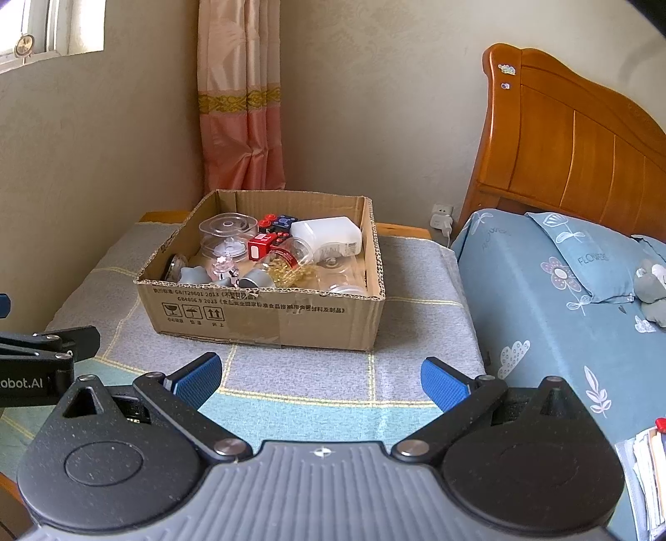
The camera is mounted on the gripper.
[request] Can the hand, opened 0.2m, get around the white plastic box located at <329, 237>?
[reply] yes
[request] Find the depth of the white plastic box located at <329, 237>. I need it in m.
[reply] 0.407m
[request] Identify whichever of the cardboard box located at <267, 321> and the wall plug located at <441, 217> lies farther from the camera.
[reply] the wall plug
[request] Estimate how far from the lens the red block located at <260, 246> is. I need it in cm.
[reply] 39.6cm
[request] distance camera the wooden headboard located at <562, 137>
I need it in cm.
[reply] 76.3cm
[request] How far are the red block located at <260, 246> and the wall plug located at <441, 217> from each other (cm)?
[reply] 99.6cm
